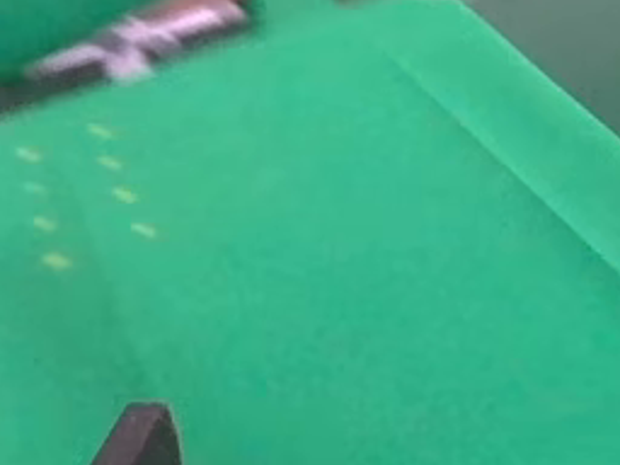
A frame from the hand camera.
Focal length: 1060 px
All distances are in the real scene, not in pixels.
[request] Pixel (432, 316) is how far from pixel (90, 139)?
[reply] roughly 0.452 m
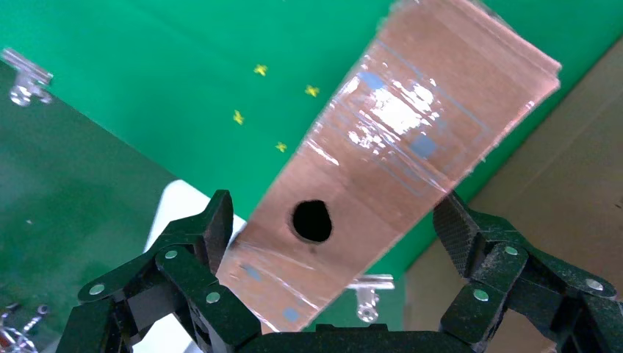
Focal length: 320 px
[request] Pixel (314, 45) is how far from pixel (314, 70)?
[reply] roughly 0.026 m
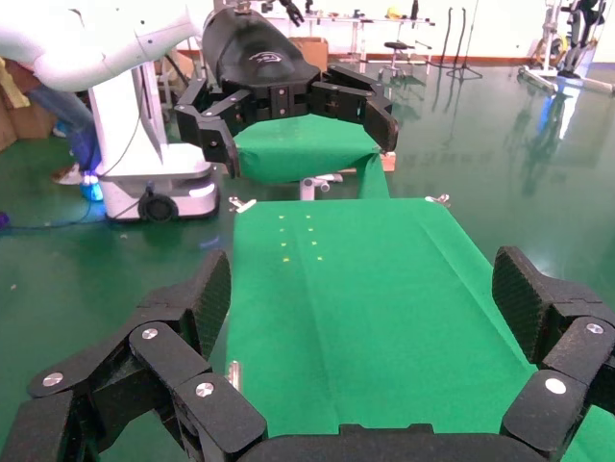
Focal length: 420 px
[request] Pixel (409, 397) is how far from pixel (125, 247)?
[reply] roughly 1.585 m
